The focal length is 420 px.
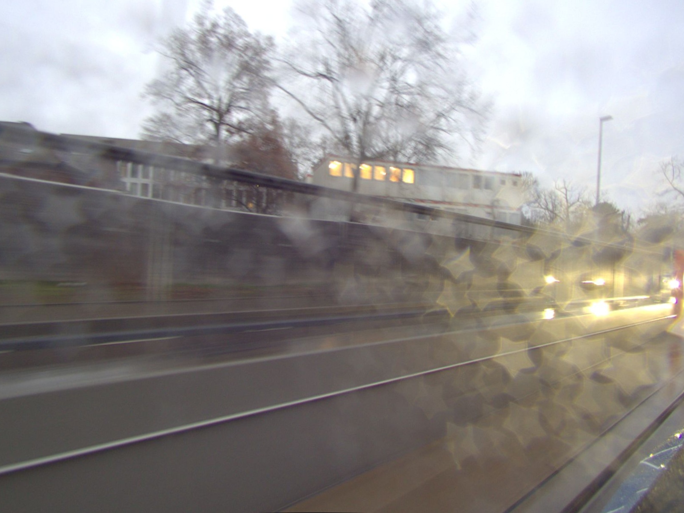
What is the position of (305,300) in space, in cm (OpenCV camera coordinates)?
(-93, 106, 1060)

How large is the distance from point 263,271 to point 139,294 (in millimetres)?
4191

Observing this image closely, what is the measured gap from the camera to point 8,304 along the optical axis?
22.9 ft

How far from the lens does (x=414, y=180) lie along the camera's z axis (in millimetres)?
34290

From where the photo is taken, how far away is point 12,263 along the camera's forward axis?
8.24 m

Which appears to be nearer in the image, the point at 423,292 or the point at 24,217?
the point at 24,217

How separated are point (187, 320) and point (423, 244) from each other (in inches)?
477

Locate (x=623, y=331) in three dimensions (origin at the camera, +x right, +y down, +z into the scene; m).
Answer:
(4.34, 1.12, 6.88)

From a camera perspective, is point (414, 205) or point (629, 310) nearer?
point (629, 310)

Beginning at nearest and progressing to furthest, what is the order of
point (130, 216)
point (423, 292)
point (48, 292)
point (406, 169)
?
point (48, 292), point (130, 216), point (423, 292), point (406, 169)

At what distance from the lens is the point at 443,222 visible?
34940mm

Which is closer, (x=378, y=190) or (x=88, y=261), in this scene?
(x=88, y=261)

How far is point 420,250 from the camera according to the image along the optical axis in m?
17.6

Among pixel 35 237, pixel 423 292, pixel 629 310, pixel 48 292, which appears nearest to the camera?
pixel 629 310

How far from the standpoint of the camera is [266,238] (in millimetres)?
12529

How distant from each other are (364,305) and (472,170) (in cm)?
2823

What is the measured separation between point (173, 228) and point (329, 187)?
73.4 feet

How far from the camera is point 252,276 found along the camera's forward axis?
40.0 feet

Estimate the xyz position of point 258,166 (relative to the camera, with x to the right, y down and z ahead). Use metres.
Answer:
(-7.47, -7.68, 37.41)

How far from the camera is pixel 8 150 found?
29221 millimetres

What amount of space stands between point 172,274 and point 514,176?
33.0m

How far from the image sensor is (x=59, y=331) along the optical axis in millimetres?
6085

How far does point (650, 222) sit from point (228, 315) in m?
76.8
